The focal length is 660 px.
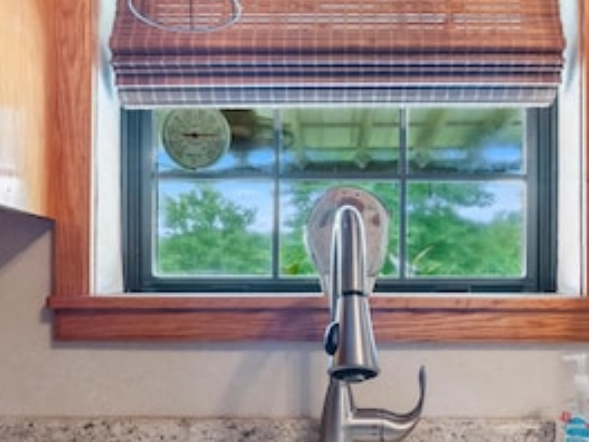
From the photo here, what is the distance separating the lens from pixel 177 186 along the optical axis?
4.27 feet

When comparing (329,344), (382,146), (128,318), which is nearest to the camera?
(329,344)

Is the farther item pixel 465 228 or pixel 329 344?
pixel 465 228

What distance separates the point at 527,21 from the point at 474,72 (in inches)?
4.8

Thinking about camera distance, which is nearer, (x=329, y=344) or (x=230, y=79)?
(x=329, y=344)

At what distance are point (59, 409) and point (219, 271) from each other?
1.22 ft

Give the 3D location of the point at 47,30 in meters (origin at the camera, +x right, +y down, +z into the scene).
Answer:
(-0.39, -0.30, 1.14)

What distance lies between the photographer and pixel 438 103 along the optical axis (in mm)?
1166

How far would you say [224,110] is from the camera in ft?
4.30

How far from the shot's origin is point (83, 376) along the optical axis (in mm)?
1089

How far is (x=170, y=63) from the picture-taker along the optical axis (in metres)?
1.16

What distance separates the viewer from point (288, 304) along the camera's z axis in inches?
42.0

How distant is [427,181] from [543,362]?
16.3 inches

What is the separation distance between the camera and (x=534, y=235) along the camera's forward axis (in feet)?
4.02

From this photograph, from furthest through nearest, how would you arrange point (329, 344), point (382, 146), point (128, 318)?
point (382, 146) → point (128, 318) → point (329, 344)

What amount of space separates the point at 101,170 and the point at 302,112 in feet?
1.26

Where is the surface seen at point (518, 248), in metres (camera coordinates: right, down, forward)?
(0.43, 0.06, 1.23)

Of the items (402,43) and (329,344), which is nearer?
(329,344)

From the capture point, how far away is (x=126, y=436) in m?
1.05

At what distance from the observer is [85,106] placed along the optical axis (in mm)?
1149

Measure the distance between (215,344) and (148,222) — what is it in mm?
321

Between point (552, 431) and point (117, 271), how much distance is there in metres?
0.80

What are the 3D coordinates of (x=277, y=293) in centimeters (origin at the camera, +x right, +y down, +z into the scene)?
(-3, 13, 117)
